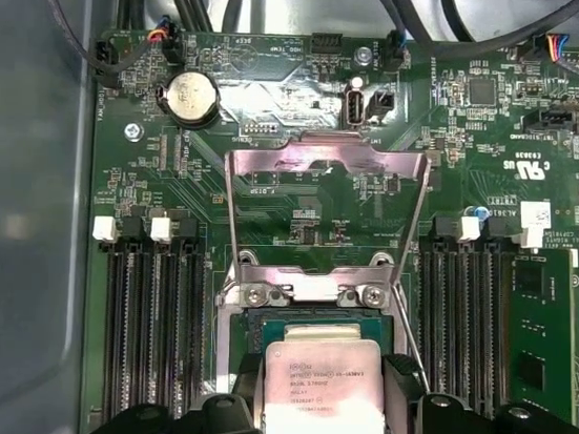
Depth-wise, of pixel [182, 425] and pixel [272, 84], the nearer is pixel [182, 425].
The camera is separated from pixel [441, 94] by 17.6 centimeters.
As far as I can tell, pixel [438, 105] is 17.5 centimeters from the camera.
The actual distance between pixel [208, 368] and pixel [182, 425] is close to 5.7 centimeters.
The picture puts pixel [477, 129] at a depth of 17.5 centimeters.
